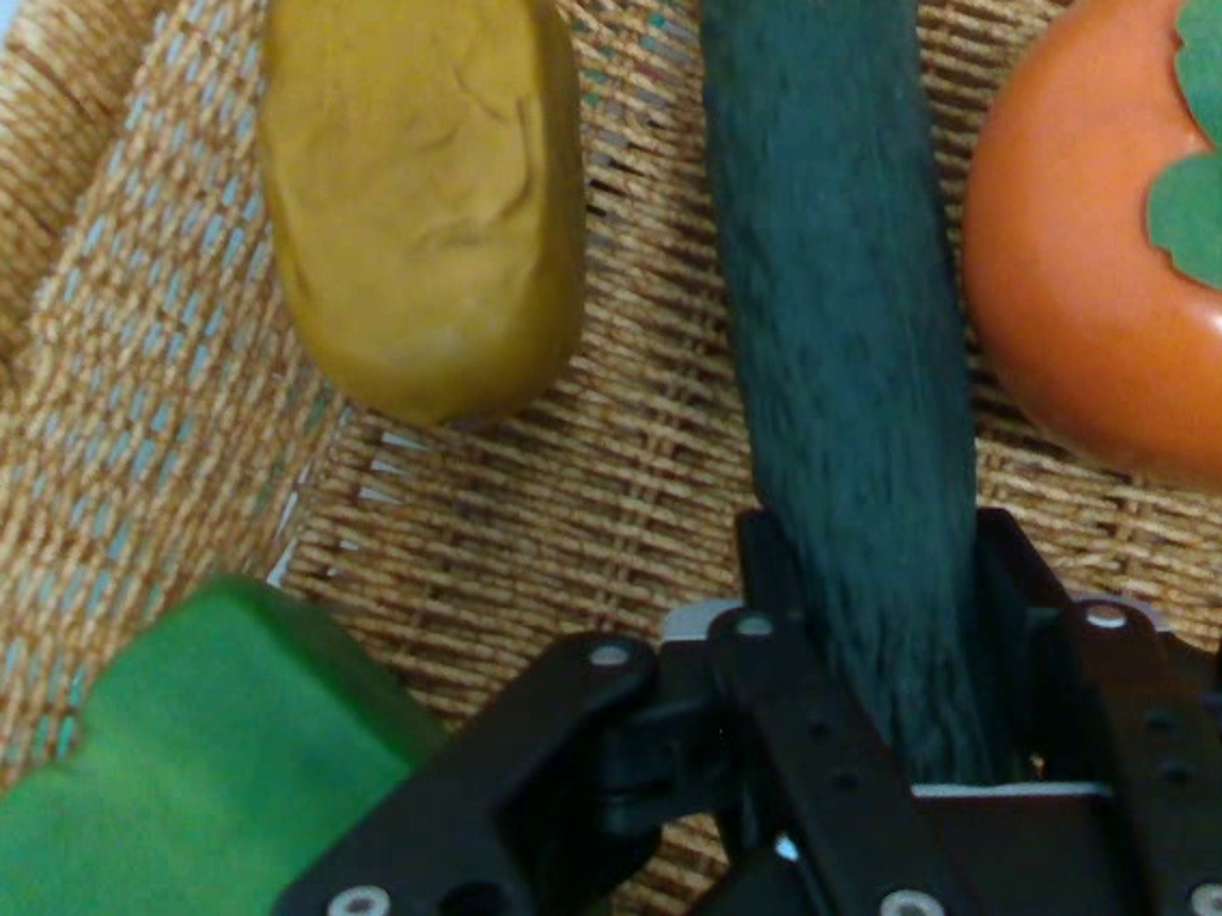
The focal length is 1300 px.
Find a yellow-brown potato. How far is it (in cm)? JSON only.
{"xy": [434, 177], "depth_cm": 20.4}
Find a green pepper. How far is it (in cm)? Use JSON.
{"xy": [175, 783], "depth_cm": 17.6}
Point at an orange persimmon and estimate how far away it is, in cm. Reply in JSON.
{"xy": [1164, 285], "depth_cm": 17.6}
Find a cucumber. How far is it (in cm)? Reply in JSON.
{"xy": [830, 242], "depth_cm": 18.3}
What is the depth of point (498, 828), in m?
0.11
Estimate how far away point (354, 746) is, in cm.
17.7
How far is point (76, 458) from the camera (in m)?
0.22
